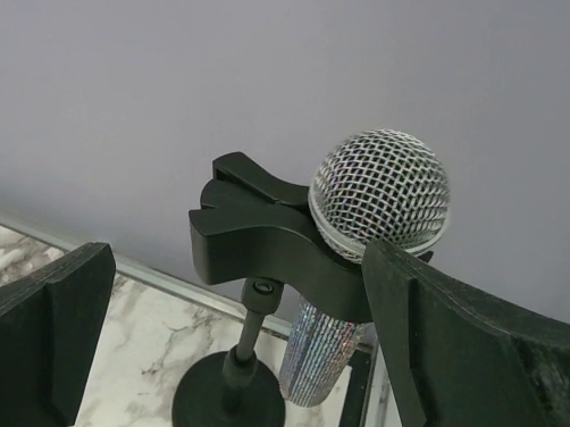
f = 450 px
the black stand @ (227,409) left-right offset ... Left by 20mm.
the microphone @ (379,186) lateral side ... Right.
